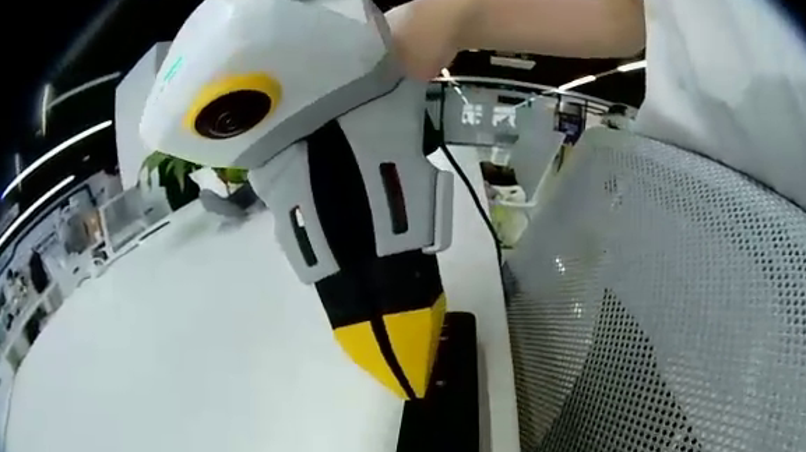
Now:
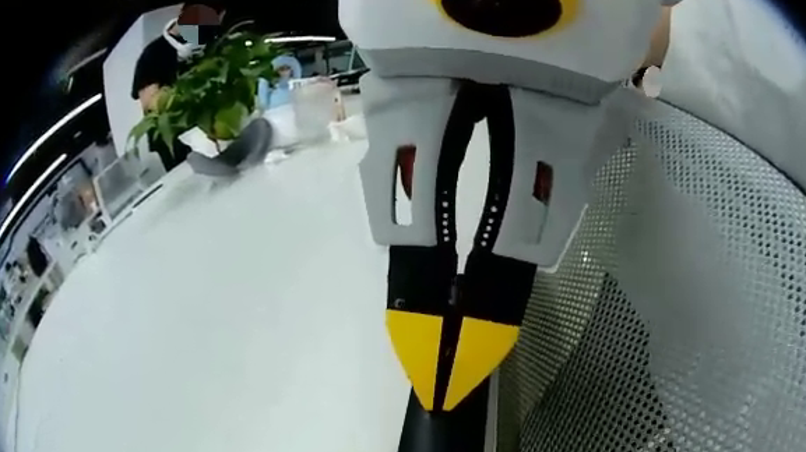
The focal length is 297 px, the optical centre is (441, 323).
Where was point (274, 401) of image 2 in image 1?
[293, 413]
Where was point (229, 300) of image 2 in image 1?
[246, 324]
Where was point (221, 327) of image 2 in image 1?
[237, 347]
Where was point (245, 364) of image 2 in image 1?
[262, 380]
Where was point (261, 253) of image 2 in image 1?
[277, 285]
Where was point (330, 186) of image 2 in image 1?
hidden
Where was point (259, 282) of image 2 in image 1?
[276, 310]
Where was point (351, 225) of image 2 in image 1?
hidden
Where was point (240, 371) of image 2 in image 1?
[258, 386]
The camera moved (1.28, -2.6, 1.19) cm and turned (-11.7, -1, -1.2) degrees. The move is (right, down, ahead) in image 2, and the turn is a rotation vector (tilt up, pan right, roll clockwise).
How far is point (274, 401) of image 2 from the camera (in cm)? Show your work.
In image 1: (293, 413)
Lens distortion: too large to triangulate
Depth by eye ≈ 14.5 cm
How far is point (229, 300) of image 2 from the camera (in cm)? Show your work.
In image 1: (246, 324)
Lens distortion: too large to triangulate
Depth by eye ≈ 19.4 cm
